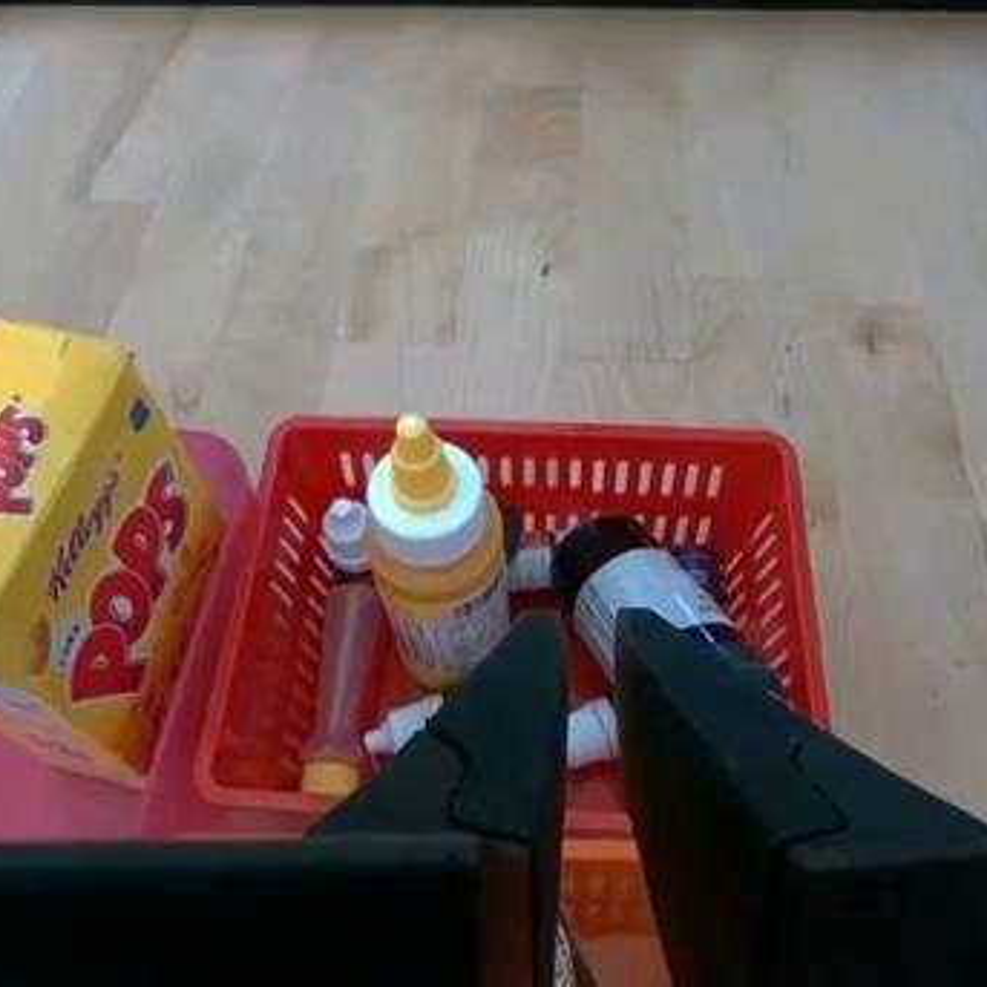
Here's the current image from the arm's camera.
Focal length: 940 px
Need the left-right offset of the small red basket located at (706, 481) wrt the fingertips.
(A) right 5.3 cm (B) left 5.3 cm
-> A
With respect to the gripper, is the yellow-capped bottle located at (438, 528) located on the left or on the right?
(A) left (B) right
-> A
From where this photo was taken, how far away is the small red basket located at (706, 481)?
(A) 13.6 cm (B) 118.0 cm (C) 28.0 cm (D) 57.5 cm
-> C
Along the approach direction, how far must the gripper still advance to reach the yellow-capped bottle located at (438, 528)?
(A) 9.6 cm (B) 4.9 cm
-> A
